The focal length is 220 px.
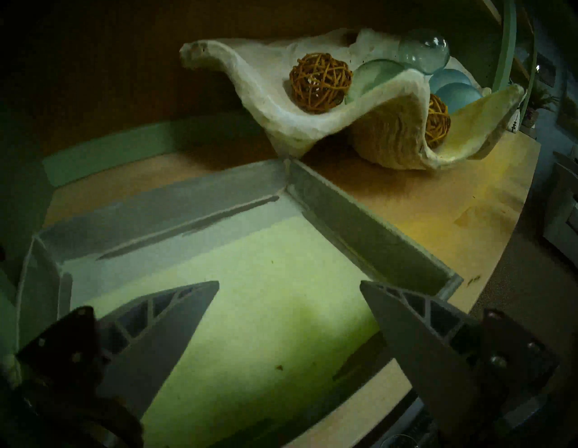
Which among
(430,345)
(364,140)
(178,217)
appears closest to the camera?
(430,345)

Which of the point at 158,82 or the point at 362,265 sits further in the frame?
the point at 158,82

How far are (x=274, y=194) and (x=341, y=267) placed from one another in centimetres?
12.4

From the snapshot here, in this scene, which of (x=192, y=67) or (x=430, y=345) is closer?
(x=430, y=345)

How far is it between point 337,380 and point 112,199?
0.325 meters

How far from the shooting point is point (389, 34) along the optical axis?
37.4 centimetres

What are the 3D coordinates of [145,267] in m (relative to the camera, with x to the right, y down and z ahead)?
(-0.127, 0.037, 0.183)

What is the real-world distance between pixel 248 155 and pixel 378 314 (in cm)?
33.3

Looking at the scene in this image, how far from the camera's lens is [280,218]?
9.43 inches

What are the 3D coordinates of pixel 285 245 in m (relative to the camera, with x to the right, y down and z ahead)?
(-0.002, 0.020, 0.211)

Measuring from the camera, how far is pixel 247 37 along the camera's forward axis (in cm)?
33.7

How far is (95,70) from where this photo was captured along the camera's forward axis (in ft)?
0.787

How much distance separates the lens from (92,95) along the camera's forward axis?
25.8 centimetres

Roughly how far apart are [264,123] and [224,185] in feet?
0.242

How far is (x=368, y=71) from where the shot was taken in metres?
0.288

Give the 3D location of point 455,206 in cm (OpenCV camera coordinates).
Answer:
(23.4, -2.6, 28.3)

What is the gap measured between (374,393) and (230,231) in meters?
0.179

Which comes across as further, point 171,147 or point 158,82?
point 171,147

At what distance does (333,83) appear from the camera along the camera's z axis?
26.4cm

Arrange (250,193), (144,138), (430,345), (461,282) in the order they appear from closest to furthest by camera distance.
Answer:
(430,345) → (461,282) → (250,193) → (144,138)

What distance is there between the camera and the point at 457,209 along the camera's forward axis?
10.96 inches

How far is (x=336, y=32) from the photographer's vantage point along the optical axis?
35.1cm

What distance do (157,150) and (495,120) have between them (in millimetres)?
477
